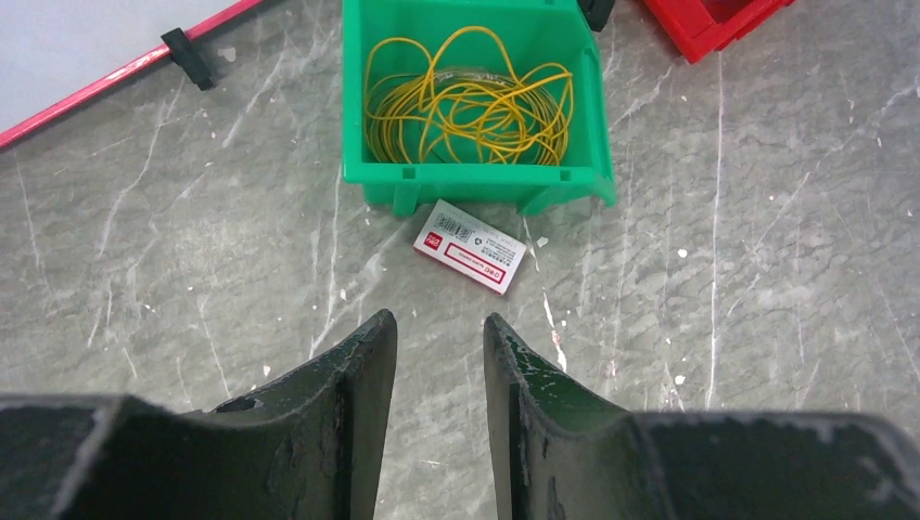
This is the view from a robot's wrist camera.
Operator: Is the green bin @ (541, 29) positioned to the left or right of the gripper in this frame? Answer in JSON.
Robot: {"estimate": "right"}
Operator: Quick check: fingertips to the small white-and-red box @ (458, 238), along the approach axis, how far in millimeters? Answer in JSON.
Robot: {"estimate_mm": 130}
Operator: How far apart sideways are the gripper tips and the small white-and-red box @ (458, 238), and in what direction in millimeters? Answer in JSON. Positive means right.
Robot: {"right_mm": 4}
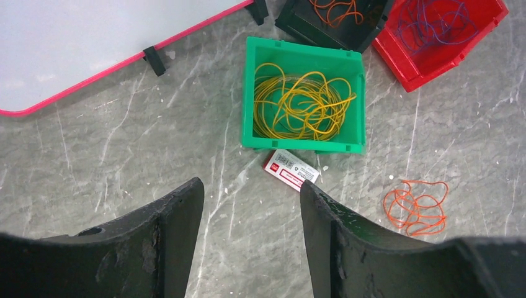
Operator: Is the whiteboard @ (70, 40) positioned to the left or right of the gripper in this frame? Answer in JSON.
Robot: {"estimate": "left"}
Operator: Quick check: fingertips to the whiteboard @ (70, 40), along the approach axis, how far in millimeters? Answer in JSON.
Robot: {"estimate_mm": 179}
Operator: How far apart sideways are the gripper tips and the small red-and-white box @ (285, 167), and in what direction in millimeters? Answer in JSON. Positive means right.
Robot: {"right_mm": 36}
